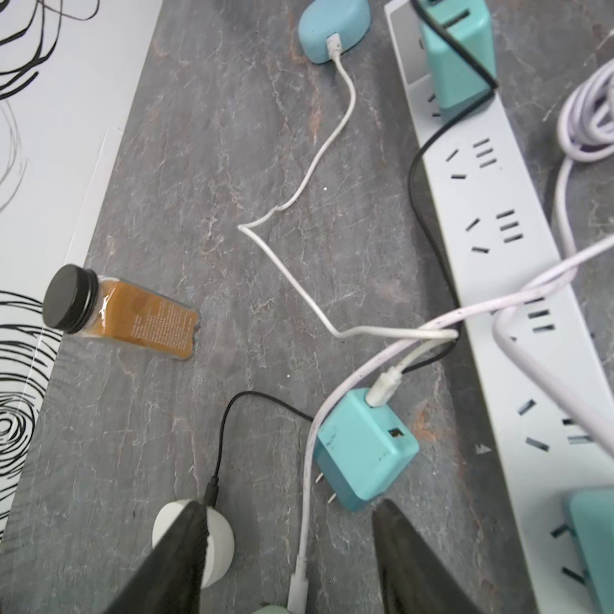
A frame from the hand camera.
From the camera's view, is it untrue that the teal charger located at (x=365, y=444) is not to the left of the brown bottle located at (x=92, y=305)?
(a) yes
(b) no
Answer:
(b) no
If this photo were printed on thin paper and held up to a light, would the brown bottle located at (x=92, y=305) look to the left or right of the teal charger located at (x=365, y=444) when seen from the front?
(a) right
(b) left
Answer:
(b) left
